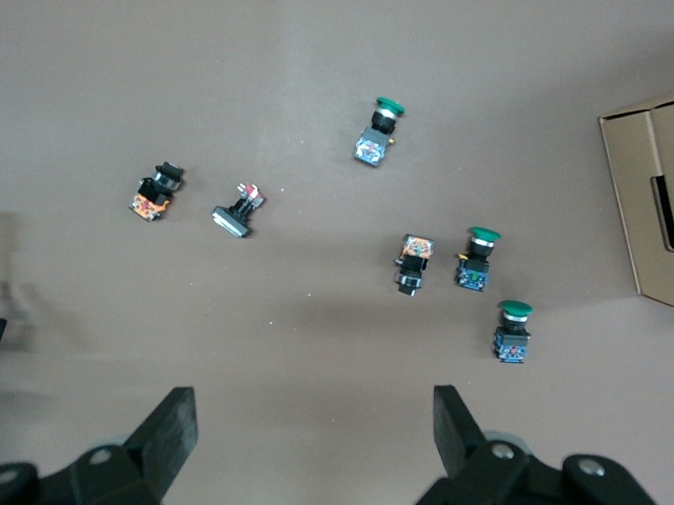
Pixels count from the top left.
1. does the point at column 155, row 299 exceed 1000 millimetres in distance from the camera
no
2. Give the depth of the point at column 404, row 139 relative to the camera. (in mm) Use a full sentence.
Seen from the camera, the point at column 404, row 139 lies at a depth of 519 millimetres.
3. The point at column 640, row 180 closer than 880 millimetres to the lens?
yes
